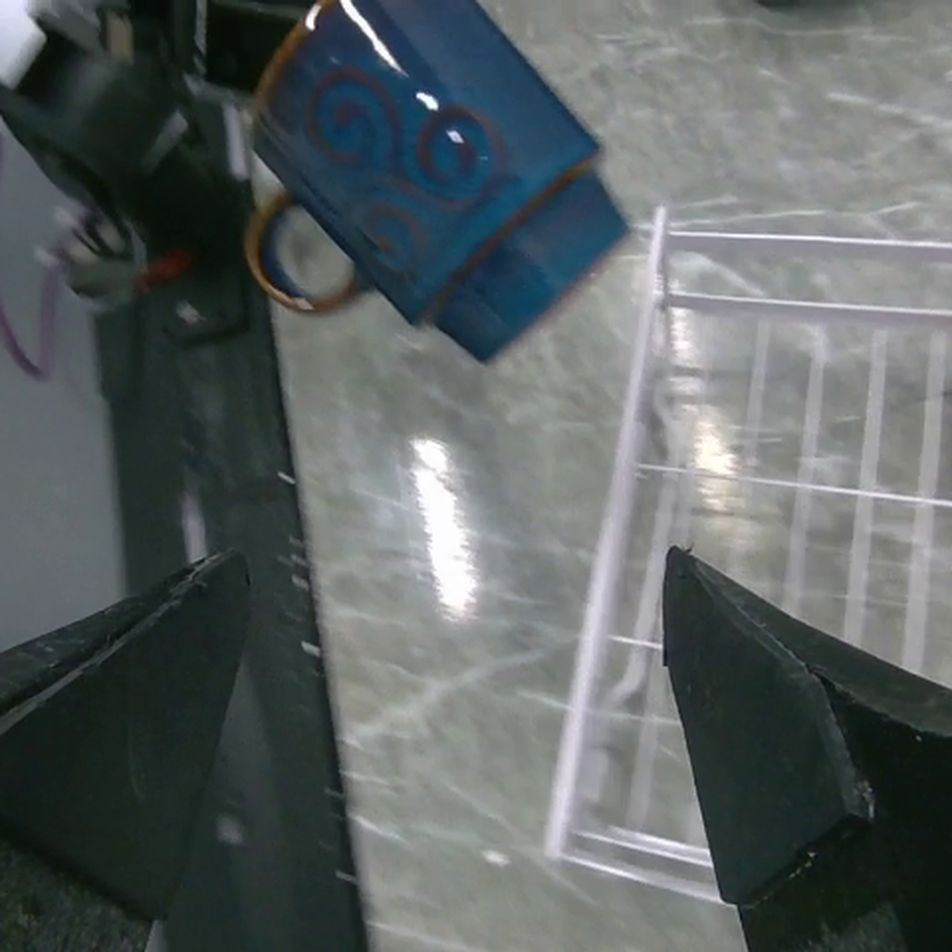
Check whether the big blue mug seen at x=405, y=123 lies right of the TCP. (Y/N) N
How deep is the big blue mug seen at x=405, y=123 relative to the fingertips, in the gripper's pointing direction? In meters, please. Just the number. 0.088
